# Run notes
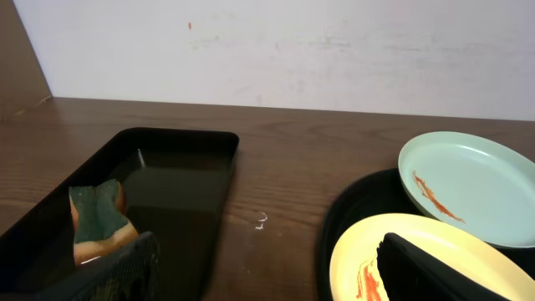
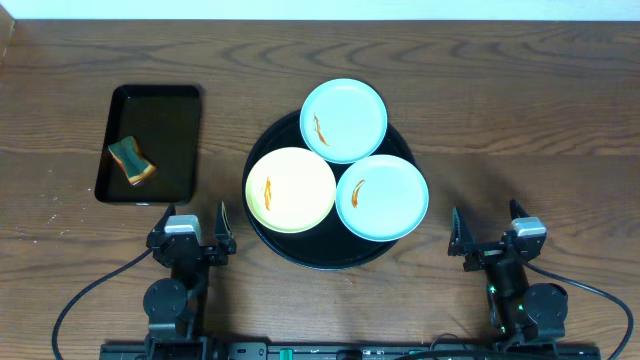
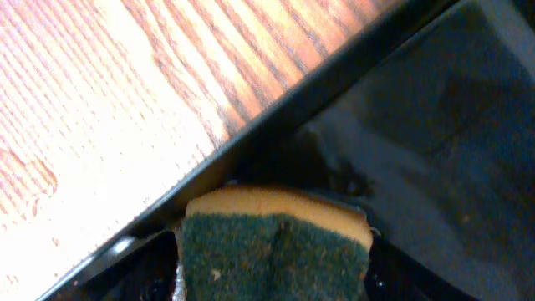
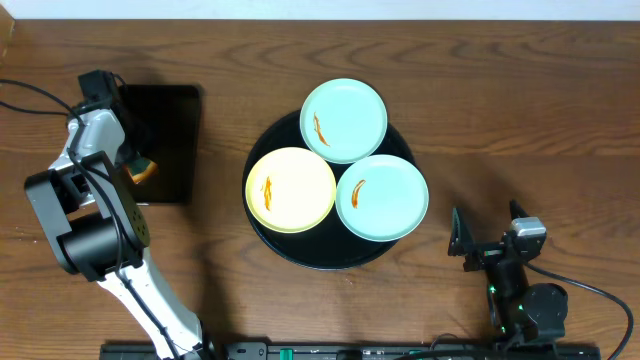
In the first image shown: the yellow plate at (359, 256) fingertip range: 21.4 centimetres
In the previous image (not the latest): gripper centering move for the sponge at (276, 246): right by 0.3 centimetres and up by 1.7 centimetres
